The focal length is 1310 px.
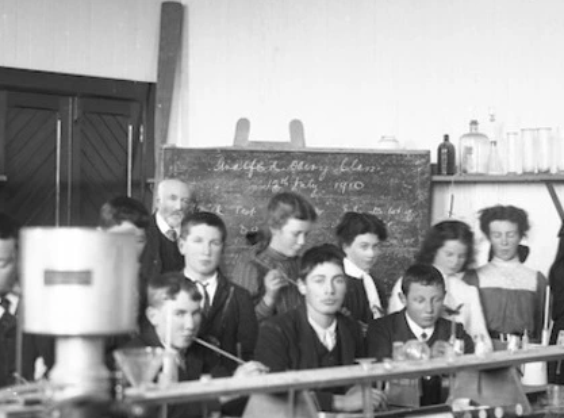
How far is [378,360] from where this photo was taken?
4.64 m

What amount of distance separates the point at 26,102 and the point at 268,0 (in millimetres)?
1923

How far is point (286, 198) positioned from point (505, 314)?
1.39 metres

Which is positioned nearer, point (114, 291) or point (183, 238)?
point (114, 291)

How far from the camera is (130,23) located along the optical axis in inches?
354

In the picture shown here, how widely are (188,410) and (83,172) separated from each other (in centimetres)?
437

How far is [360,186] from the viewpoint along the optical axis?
825 centimetres

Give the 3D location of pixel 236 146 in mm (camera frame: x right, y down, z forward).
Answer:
(-291, -394, 8351)

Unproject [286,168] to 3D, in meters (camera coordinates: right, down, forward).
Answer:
(0.03, -0.26, 8.35)

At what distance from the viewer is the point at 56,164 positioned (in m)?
8.45

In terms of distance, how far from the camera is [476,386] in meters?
4.75

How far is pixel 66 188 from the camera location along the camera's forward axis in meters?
8.55

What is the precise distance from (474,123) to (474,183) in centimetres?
37

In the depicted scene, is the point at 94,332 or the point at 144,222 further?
the point at 144,222

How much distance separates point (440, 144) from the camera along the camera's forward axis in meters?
8.27

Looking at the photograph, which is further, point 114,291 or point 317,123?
point 317,123

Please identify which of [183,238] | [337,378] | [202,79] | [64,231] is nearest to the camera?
[64,231]

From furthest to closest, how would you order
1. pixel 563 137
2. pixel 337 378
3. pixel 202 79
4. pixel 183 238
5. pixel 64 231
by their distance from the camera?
1. pixel 202 79
2. pixel 563 137
3. pixel 183 238
4. pixel 337 378
5. pixel 64 231

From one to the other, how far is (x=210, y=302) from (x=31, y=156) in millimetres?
3388

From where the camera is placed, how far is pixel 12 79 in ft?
26.8

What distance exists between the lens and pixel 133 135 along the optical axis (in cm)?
896

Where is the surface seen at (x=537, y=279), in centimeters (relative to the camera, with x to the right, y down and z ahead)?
(140, 38, 713)

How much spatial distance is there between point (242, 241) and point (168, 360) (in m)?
4.44
